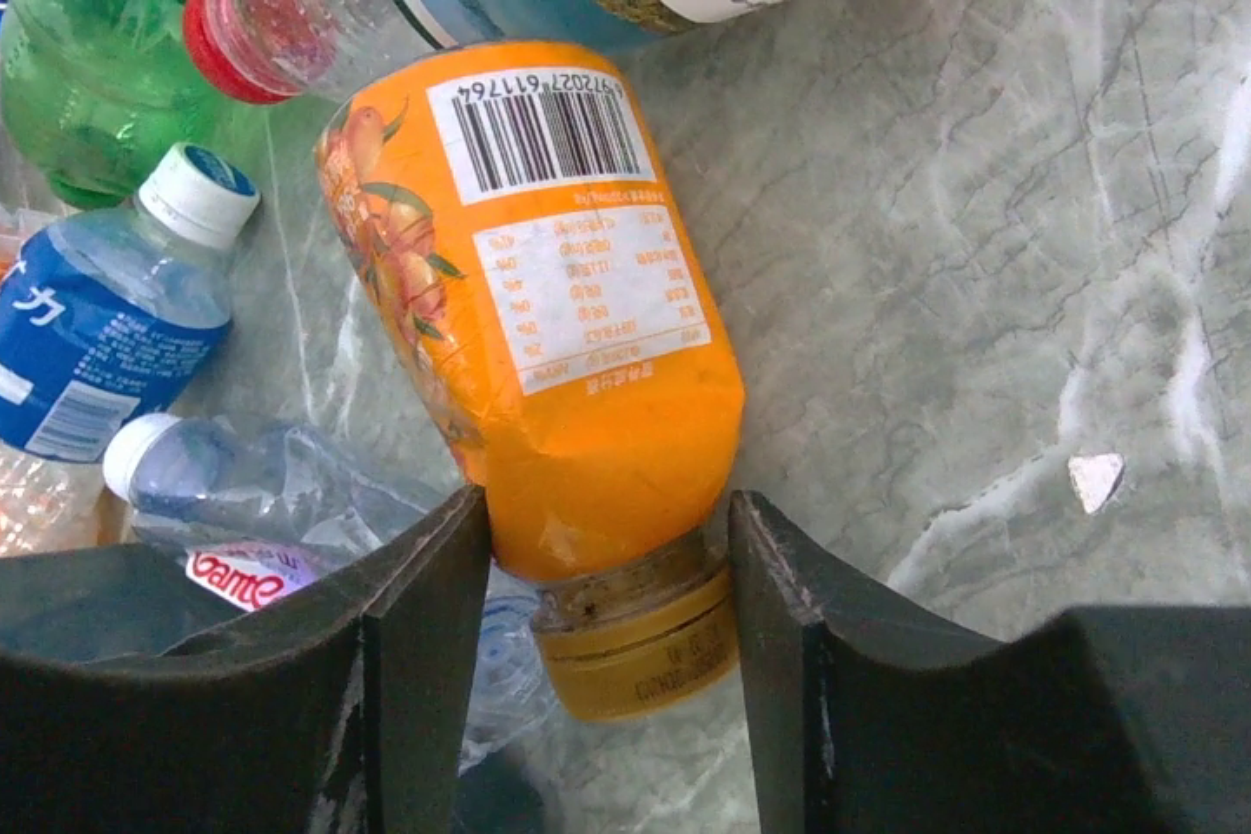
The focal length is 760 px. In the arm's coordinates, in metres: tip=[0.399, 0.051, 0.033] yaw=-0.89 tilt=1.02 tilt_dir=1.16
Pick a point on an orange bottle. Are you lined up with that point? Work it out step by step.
Orange bottle: at (563, 332)
Going straight down, the gripper lands at: (615, 508)
Offset right in the image ≈ 0.014 m (measured parallel to the ground, though from here the point appears left of the landing spot)
Offset up in the image ≈ 0.032 m
Image right, in the arm's axes = (cos(yaw), sin(yaw)) = (cos(-0.89), sin(-0.89)) = (0.629, -0.777)
Image up, in the arm's axes = (-sin(yaw), cos(yaw)) = (0.777, 0.629)
Move = offset right × image right + offset up × image up = 0.014 × (0.629, -0.777) + 0.032 × (0.777, 0.629) = (0.034, 0.009) m
Target = tip + move = (0.399, 0.051) + (0.034, 0.009) = (0.433, 0.060) m
Distance to move = √(0.034² + 0.009²) = 0.035 m
Lined up (within 0.02 m)? 0.035 ≥ 0.02, so no
